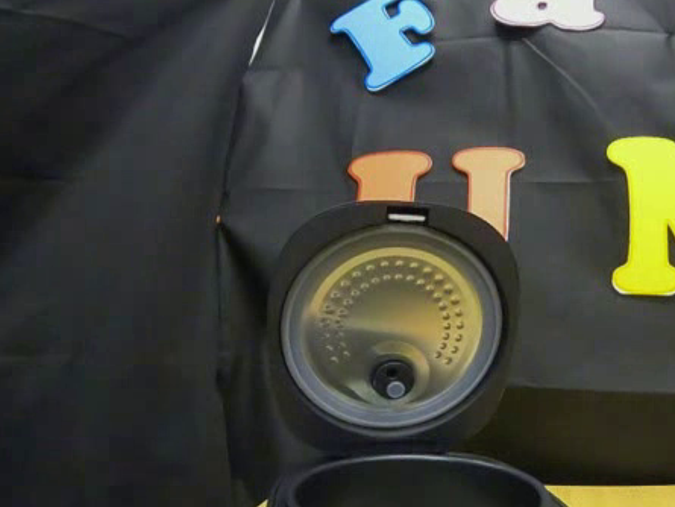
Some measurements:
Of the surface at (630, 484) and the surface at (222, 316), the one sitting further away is the surface at (222, 316).
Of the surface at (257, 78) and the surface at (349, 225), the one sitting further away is the surface at (257, 78).
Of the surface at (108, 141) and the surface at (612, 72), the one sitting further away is the surface at (108, 141).
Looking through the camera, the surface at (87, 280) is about 30 inches away.
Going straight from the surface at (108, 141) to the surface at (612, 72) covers 35 inches.
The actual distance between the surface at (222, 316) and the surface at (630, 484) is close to 32 inches.
